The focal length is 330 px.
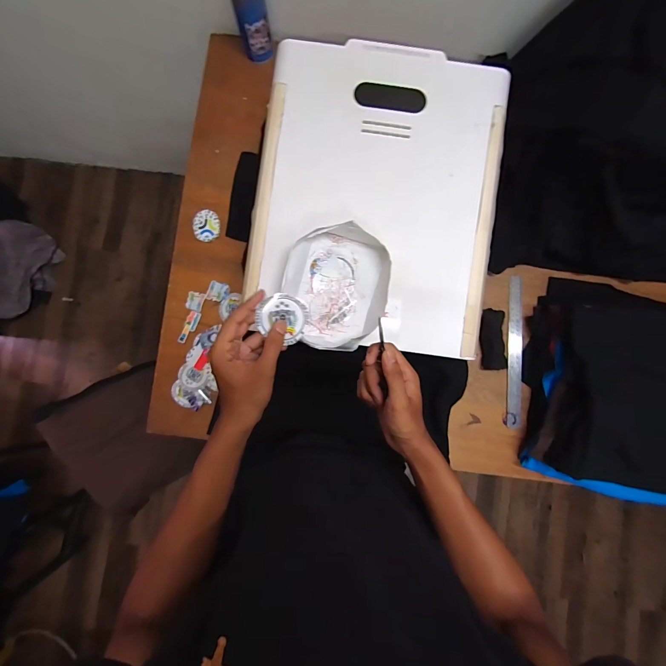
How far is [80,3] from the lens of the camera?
1300 mm

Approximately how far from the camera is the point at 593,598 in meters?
1.469

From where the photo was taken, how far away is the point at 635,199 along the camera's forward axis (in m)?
0.539

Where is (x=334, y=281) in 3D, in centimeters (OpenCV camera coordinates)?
(0.2, -8.5, 54.5)

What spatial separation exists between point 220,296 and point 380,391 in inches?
17.63

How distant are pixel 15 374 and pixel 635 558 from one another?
2.895 metres

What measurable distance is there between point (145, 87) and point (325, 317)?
168.6 cm

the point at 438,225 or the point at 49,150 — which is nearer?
the point at 438,225

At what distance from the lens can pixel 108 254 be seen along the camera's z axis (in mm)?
1584

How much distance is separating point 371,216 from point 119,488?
1015 millimetres

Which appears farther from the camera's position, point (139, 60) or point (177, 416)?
point (139, 60)

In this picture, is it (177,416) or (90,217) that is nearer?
(177,416)

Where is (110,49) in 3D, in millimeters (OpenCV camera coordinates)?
(-948, -1209, 1410)

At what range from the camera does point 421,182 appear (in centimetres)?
55.6

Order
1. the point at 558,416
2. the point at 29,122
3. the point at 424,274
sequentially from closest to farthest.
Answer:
the point at 424,274 < the point at 558,416 < the point at 29,122

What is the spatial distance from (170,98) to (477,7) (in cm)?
138.3

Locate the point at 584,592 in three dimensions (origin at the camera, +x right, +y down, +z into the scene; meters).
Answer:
(1.115, 1.149, 1.465)

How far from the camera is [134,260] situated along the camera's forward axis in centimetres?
150.1

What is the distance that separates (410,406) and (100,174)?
1849mm

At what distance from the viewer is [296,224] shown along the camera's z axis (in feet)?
1.821

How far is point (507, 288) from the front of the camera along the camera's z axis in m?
0.714

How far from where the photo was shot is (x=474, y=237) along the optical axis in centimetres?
55.1

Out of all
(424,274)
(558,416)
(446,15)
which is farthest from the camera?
(446,15)
